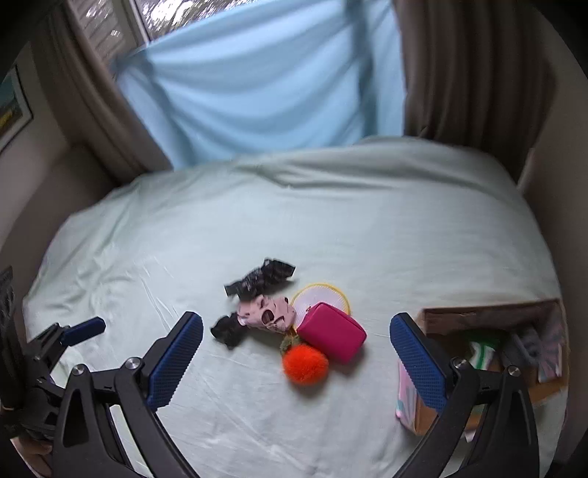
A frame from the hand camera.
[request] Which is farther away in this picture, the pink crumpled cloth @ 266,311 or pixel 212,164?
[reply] Pixel 212,164.
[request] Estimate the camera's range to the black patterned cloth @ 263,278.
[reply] 42.8 cm.
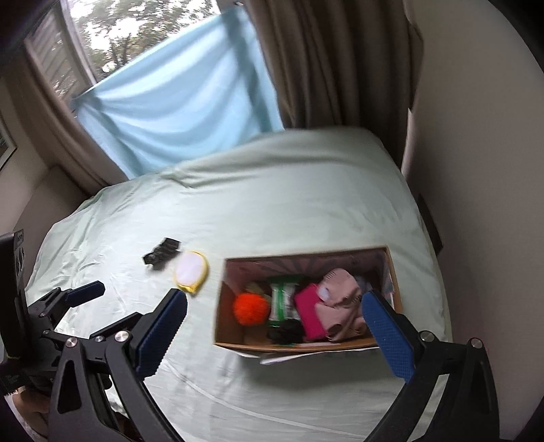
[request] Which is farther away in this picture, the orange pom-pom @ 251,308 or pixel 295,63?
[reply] Pixel 295,63.
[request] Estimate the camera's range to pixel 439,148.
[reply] 47.2 cm.
